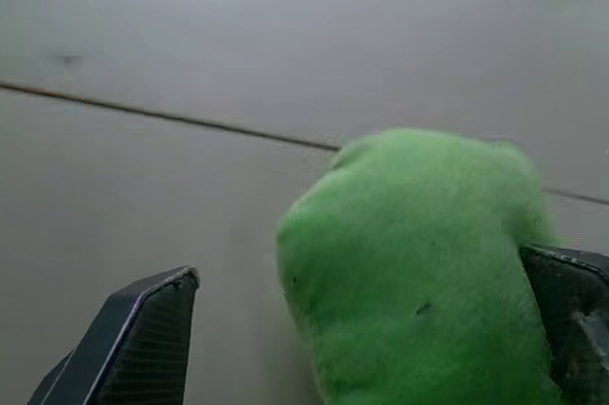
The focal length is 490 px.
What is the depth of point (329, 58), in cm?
21.6
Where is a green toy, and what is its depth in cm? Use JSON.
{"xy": [434, 309], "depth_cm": 9.5}
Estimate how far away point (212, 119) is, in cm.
17.3
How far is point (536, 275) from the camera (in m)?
0.097
